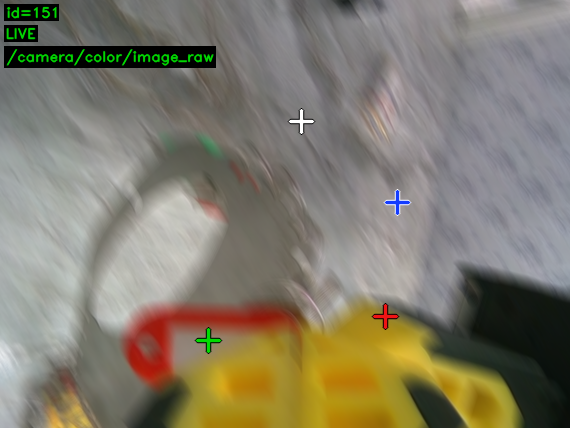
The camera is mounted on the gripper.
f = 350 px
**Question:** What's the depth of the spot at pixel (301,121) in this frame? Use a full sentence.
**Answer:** From the lens, the spot at pixel (301,121) is about 35.2 cm away.

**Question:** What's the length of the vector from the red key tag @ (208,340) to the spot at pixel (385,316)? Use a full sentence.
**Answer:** A straight line from the red key tag @ (208,340) to the spot at pixel (385,316) would be 5.6 cm long.

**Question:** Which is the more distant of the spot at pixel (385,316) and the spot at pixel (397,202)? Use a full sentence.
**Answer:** Seen from the camera, of the spot at pixel (385,316) and the spot at pixel (397,202) the further one is the spot at pixel (397,202).

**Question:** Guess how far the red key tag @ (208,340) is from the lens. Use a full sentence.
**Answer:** Relative to the camera, the red key tag @ (208,340) sits at a depth of 9.4 cm.

